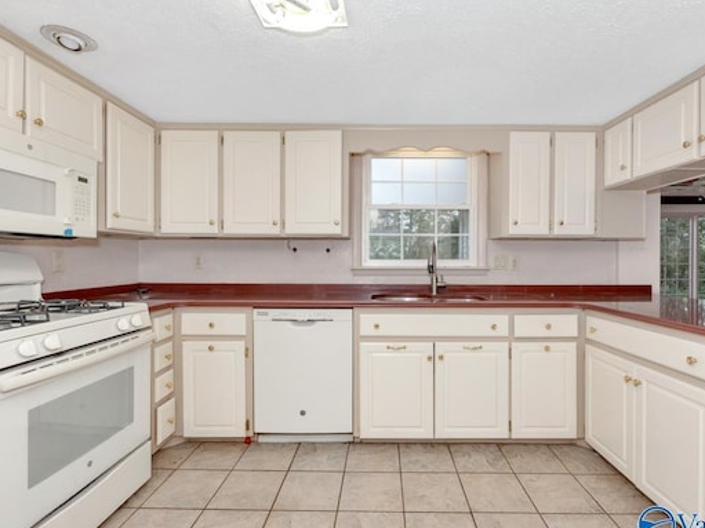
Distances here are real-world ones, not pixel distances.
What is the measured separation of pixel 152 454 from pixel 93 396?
2.95ft

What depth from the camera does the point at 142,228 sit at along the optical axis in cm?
256

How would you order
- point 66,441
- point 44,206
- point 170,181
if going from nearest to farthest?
1. point 66,441
2. point 44,206
3. point 170,181

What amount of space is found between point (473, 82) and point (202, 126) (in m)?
1.75

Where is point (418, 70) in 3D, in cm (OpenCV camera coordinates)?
(32, -94, 203)

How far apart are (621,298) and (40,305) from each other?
10.9 feet

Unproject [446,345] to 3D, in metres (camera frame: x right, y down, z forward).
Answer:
(0.56, 0.48, 2.48)

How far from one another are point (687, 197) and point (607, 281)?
3.61 m

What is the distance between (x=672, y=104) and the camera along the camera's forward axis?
2164 mm

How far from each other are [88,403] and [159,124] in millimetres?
1881

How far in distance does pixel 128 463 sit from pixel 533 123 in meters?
3.03

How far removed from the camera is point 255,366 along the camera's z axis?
8.19ft

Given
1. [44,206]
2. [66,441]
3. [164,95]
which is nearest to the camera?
[66,441]

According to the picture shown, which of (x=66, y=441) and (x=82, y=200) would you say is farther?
(x=82, y=200)

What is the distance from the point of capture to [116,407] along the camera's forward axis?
5.87ft

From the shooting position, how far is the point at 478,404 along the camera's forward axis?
250 centimetres

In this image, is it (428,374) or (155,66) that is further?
(428,374)

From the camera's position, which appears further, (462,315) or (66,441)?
(462,315)

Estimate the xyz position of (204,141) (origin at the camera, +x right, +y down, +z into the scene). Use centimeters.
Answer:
(-100, -83, 275)

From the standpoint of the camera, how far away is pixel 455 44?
179 centimetres

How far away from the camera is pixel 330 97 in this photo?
7.68 feet

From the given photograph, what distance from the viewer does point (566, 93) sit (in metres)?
2.30

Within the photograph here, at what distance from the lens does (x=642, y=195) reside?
283 cm
